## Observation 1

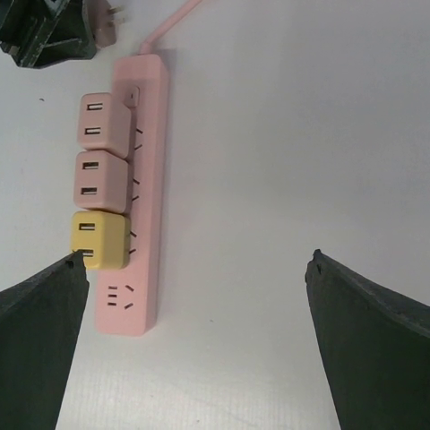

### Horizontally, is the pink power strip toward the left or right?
left

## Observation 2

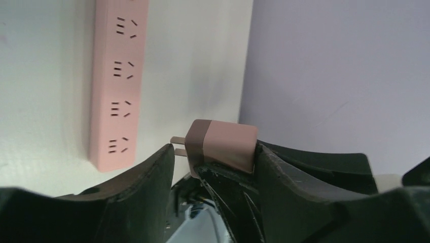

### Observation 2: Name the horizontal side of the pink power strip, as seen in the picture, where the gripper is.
right

